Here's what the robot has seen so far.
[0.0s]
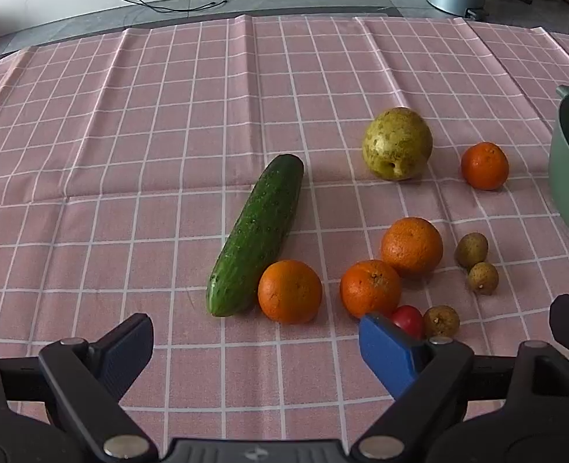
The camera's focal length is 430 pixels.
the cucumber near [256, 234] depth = 31.4 cm
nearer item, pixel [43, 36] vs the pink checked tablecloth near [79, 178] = the pink checked tablecloth near [79, 178]
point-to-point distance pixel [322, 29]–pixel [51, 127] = 38.5 cm
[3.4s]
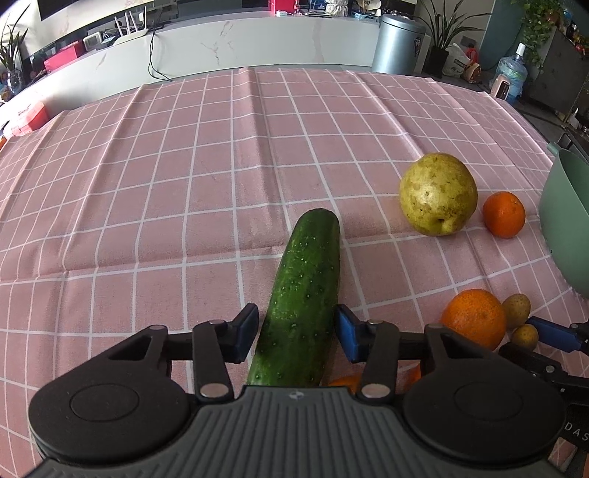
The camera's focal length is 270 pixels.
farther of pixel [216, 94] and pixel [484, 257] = pixel [216, 94]
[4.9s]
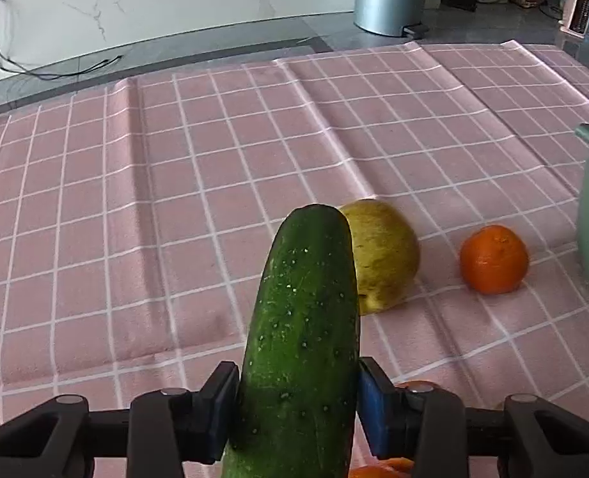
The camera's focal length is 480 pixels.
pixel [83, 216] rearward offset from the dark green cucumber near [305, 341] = 21.1 cm
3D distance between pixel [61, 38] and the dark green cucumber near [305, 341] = 163.0 cm
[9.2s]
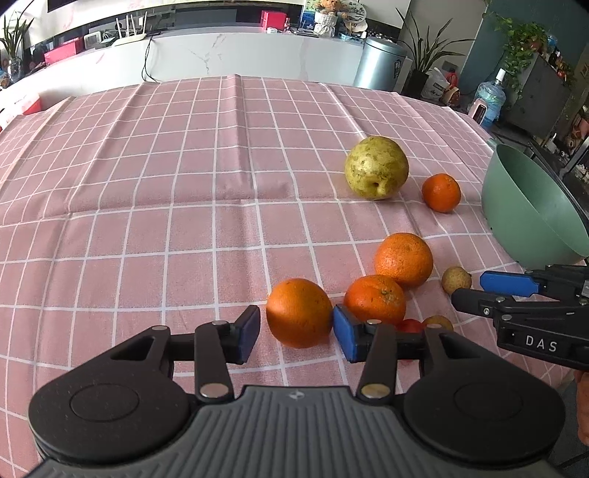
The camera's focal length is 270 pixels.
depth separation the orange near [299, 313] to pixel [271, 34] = 106.4 cm
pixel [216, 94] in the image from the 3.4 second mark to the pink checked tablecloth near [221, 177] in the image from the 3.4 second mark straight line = 17.4 cm
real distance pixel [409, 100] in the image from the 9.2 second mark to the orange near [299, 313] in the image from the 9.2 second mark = 58.3 cm
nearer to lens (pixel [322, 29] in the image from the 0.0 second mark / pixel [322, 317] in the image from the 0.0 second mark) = pixel [322, 317] in the image from the 0.0 second mark
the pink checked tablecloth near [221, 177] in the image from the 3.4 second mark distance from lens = 23.1 cm
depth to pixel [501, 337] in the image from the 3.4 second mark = 13.3 cm
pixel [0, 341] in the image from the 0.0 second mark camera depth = 29.2 cm
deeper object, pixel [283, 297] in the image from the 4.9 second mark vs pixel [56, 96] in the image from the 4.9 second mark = pixel [56, 96] in the image from the 4.9 second mark
